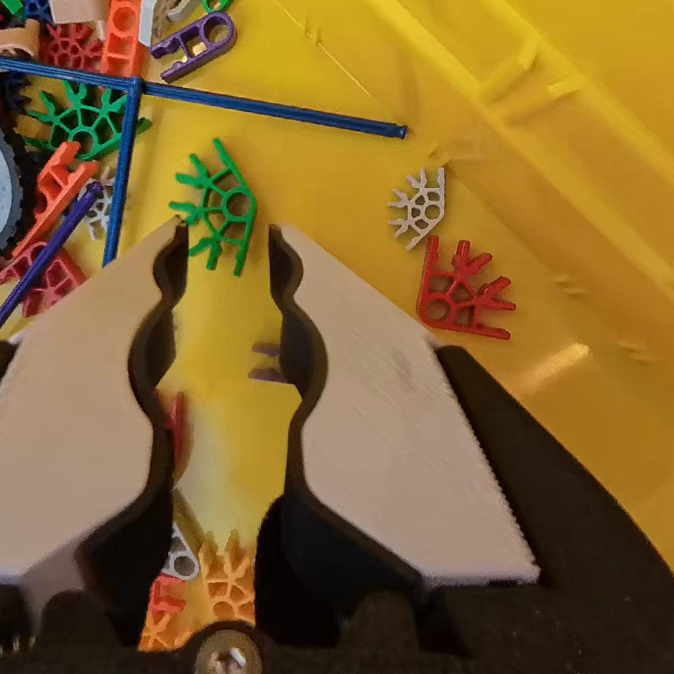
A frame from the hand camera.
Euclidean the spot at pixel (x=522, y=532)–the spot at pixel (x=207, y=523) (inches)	5.0
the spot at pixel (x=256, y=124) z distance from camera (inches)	6.2
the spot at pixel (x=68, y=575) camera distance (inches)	2.5
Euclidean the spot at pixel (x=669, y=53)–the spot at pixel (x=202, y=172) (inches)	4.4
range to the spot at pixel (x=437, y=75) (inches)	4.5
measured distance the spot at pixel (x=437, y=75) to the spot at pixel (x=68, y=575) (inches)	4.1
